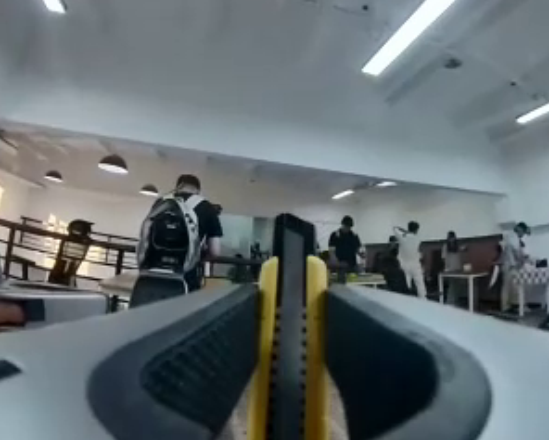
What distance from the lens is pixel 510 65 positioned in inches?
96.80

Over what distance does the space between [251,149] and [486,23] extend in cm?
295.5

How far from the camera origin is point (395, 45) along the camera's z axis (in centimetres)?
181.4

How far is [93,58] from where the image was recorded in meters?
2.773

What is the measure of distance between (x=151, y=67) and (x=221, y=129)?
1.206m

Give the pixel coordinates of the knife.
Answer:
(284, 420)

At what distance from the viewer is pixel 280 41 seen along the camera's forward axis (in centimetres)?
295.1

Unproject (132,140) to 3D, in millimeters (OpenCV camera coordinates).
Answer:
(-1614, -832, 2882)

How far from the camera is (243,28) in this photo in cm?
280.0

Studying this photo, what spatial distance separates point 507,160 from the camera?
12.990 ft

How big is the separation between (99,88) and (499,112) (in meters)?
5.521

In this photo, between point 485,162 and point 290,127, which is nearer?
point 290,127

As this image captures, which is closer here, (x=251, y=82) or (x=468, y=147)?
(x=251, y=82)

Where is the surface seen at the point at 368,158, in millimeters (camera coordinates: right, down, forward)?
(1240, -777, 3490)

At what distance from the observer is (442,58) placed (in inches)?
101.42

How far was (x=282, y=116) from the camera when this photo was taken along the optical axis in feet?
10.762

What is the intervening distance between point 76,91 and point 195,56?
5.094 feet
